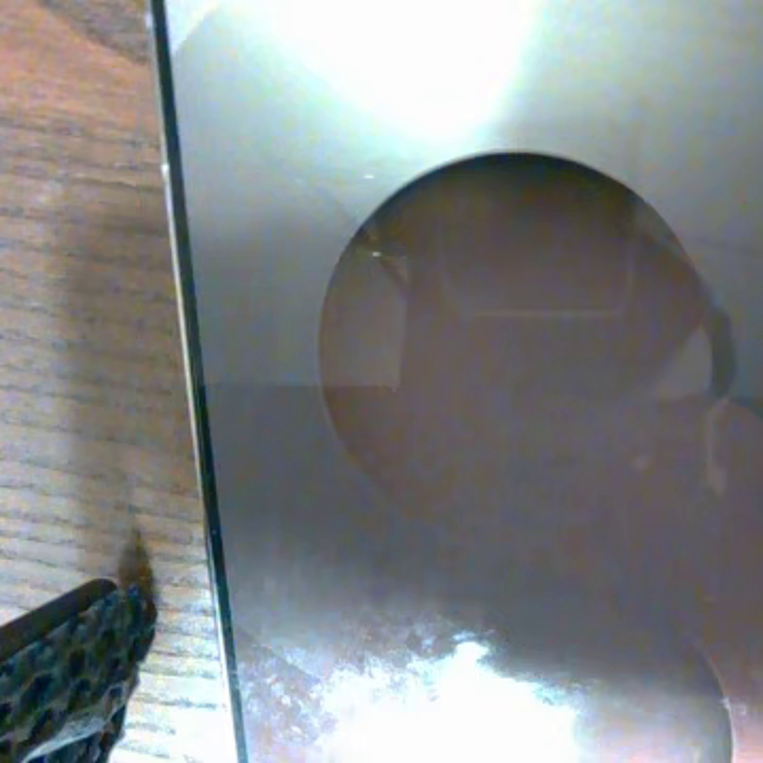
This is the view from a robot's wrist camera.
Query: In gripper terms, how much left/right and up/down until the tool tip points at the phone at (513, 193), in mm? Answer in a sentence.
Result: Move the gripper 5 mm to the right and 56 mm up.
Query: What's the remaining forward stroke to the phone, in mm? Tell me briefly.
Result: Close to 14 mm.
